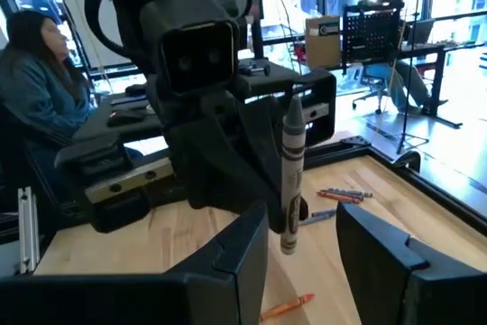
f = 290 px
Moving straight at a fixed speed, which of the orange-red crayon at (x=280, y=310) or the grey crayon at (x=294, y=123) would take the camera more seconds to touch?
The orange-red crayon

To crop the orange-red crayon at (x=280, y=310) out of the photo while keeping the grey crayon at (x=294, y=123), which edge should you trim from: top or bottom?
Bottom

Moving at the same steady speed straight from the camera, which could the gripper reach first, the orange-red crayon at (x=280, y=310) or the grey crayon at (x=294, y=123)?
The grey crayon

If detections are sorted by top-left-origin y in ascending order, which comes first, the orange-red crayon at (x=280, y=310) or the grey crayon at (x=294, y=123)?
The grey crayon

